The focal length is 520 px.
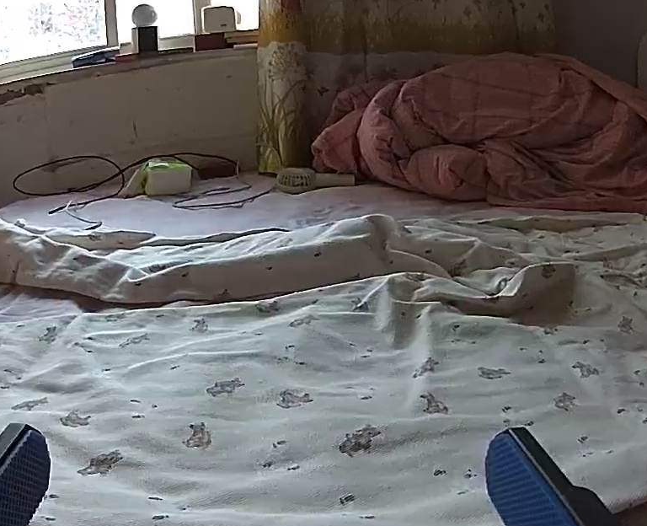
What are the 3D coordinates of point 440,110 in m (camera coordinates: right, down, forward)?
(0.234, -0.298, 0.980)

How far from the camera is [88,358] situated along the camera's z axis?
0.321m

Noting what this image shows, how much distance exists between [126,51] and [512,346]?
1317 mm

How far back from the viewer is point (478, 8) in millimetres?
1231

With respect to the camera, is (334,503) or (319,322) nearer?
(334,503)

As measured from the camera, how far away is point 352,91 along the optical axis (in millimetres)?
1144

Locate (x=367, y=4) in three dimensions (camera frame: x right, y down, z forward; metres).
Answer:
(0.128, -0.667, 1.232)

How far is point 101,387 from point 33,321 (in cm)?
14.8

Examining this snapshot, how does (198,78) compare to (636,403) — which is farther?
(198,78)

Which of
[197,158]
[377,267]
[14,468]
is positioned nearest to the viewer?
[14,468]

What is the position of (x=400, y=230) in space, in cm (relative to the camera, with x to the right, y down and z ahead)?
(7.3, -3.0, 48.6)

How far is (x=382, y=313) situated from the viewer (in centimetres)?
37.9

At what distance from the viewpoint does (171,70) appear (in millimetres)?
1224

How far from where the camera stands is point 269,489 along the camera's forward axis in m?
0.199

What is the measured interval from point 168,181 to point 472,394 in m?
0.926

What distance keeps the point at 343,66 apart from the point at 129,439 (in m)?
1.173

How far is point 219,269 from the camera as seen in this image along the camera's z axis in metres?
0.464

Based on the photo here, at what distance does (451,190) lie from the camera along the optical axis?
896 millimetres

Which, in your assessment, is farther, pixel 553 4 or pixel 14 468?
pixel 553 4

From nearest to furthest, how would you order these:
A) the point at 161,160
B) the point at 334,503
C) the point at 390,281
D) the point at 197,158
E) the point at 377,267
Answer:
the point at 334,503, the point at 390,281, the point at 377,267, the point at 161,160, the point at 197,158

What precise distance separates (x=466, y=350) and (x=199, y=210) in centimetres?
66.7

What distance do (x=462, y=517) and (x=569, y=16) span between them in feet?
5.212

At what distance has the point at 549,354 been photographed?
32.2 cm
